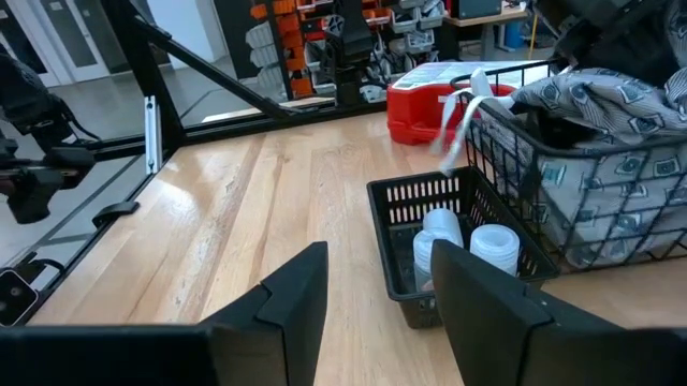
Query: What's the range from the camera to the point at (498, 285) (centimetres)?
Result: approx. 7.4 cm
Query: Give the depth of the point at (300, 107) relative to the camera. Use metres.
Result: approx. 0.735 m
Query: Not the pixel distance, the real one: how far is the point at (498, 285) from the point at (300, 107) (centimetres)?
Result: approx. 70.4 cm
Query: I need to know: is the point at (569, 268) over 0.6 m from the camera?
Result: no
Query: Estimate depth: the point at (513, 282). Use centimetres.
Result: approx. 7.6 cm
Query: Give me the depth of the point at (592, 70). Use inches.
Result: approx. 10.1 in
